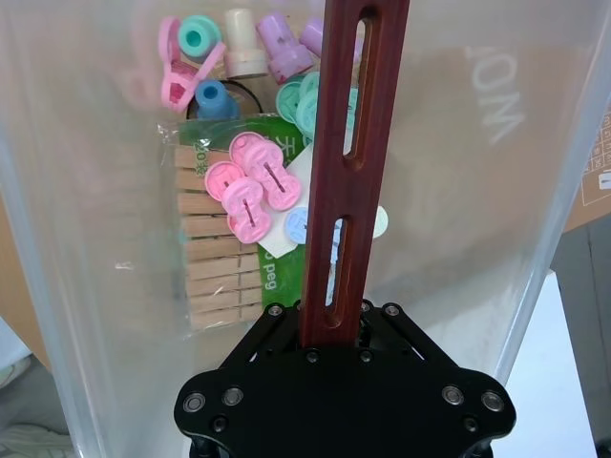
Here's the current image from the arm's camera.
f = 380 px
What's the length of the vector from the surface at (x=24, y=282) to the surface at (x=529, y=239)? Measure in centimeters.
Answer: approximately 48.3 centimetres
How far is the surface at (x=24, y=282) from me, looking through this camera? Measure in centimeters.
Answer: approximately 33.2 centimetres
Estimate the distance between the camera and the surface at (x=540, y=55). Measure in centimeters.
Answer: approximately 31.5 centimetres
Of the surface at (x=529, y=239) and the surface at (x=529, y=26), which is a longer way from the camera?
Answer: the surface at (x=529, y=239)
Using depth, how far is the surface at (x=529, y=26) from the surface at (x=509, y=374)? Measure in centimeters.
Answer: approximately 32.6 centimetres
